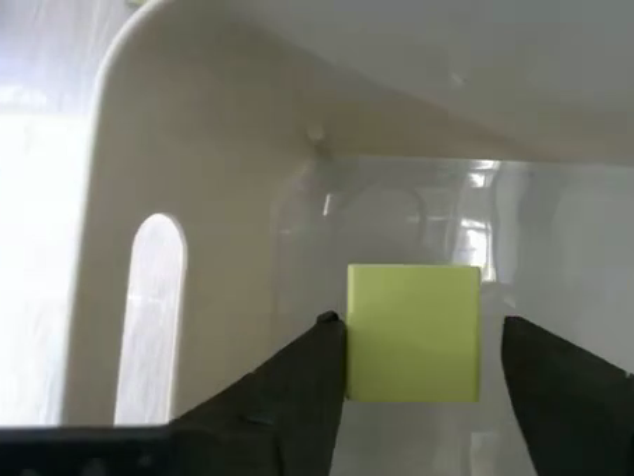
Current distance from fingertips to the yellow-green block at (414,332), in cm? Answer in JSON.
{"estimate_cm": 1.0}

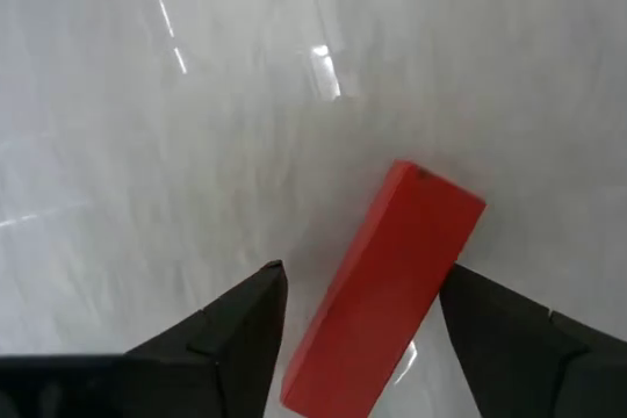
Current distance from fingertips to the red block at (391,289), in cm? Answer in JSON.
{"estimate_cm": 1.2}

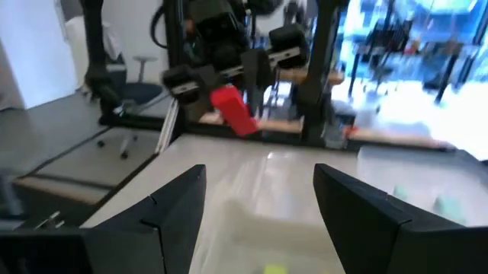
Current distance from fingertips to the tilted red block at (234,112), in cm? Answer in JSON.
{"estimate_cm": 14.7}

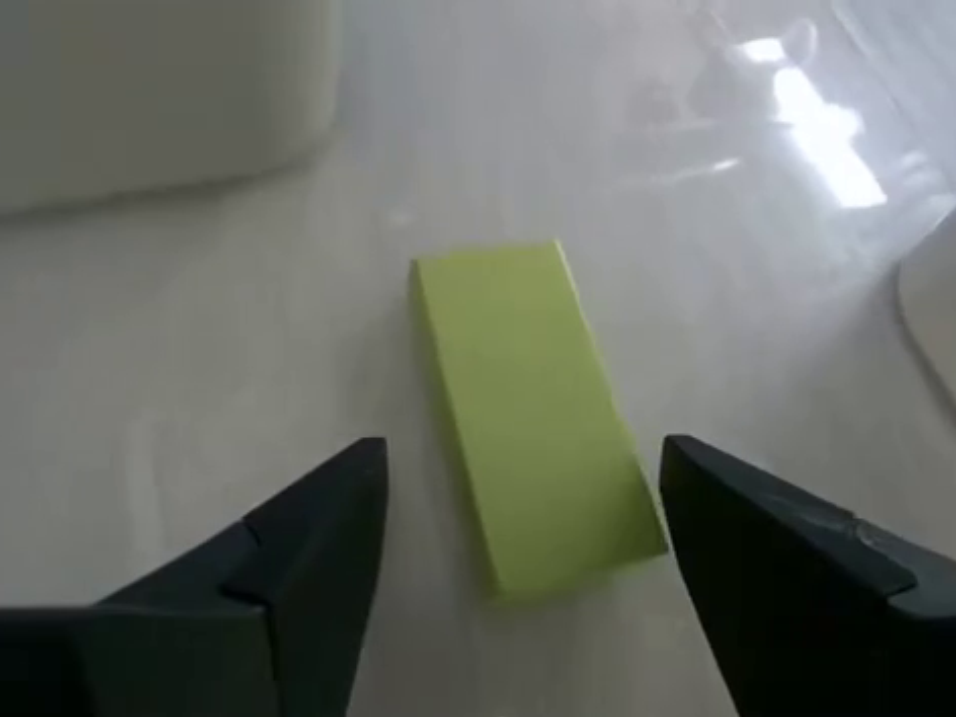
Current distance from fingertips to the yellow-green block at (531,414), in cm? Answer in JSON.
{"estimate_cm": 0.9}

